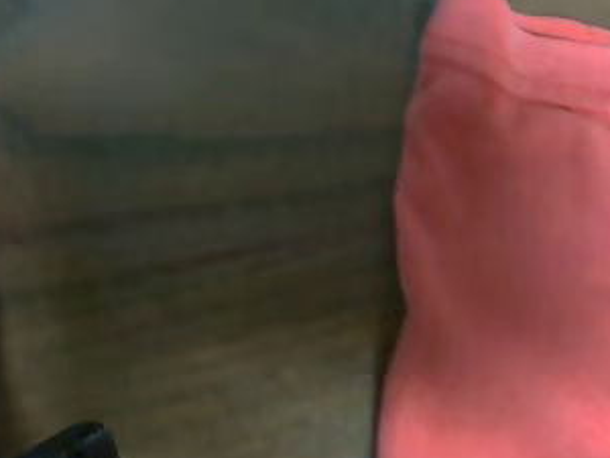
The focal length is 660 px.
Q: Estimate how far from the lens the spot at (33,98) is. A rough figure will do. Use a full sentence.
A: Seen from the camera, the spot at (33,98) lies at a depth of 175 millimetres.
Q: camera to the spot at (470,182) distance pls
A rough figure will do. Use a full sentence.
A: From the lens, the spot at (470,182) is about 162 millimetres away.
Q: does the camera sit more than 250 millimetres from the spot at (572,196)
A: No.
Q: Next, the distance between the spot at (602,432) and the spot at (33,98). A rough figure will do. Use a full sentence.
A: Between the spot at (602,432) and the spot at (33,98), the distance is 161 millimetres.
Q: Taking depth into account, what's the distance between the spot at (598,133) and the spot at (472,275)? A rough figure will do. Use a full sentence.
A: From the spot at (598,133) to the spot at (472,275) it is 51 millimetres.
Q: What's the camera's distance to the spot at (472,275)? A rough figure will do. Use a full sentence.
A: The z-distance from the camera to the spot at (472,275) is 159 millimetres.
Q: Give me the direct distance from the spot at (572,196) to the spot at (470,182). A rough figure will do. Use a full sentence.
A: The segment joining the spot at (572,196) and the spot at (470,182) has a length of 27 millimetres.
